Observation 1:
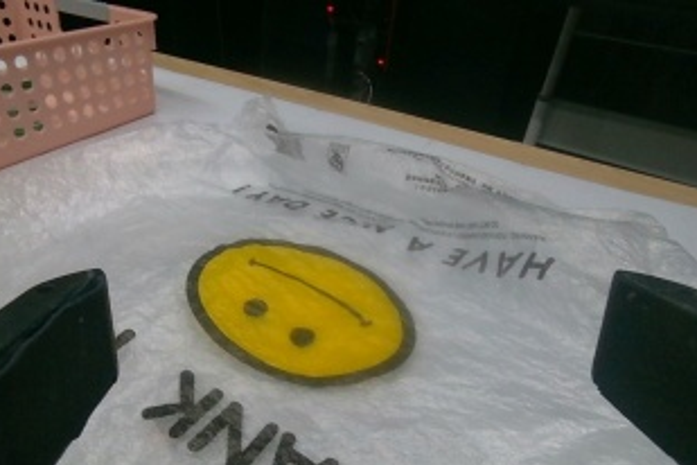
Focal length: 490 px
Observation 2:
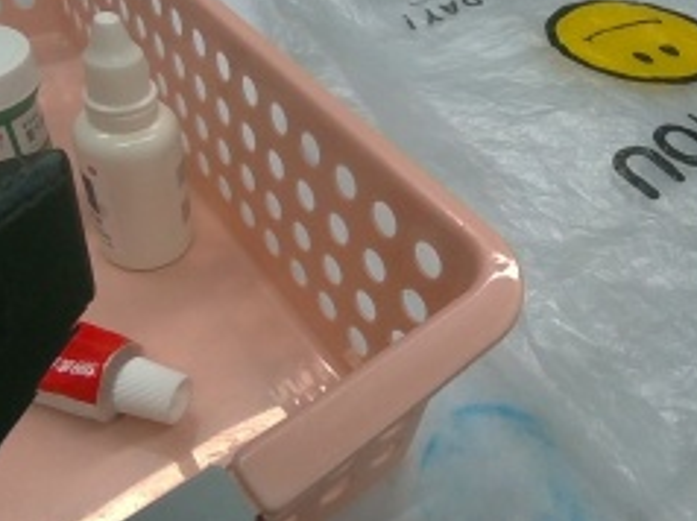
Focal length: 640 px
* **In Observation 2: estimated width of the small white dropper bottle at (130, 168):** 3 centimetres
